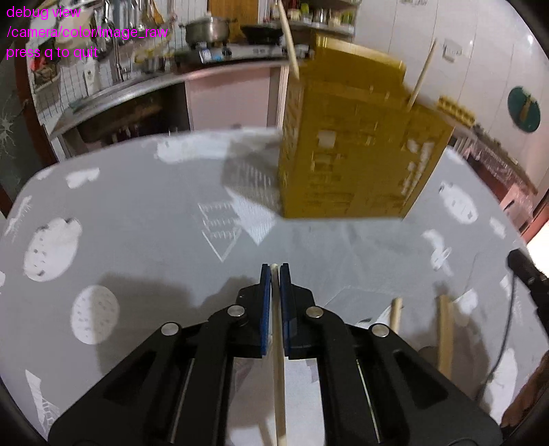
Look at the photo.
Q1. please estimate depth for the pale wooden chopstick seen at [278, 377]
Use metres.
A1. roughly 0.089 m

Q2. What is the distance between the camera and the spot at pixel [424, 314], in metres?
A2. roughly 0.146 m

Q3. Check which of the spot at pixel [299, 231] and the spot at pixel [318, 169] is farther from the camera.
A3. the spot at pixel [299, 231]

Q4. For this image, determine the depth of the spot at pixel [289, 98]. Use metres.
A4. roughly 0.167 m

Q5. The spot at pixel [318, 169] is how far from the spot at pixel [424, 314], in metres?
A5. roughly 0.167 m

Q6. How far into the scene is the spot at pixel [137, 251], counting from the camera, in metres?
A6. roughly 0.165 m

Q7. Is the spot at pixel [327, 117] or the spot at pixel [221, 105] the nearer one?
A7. the spot at pixel [327, 117]

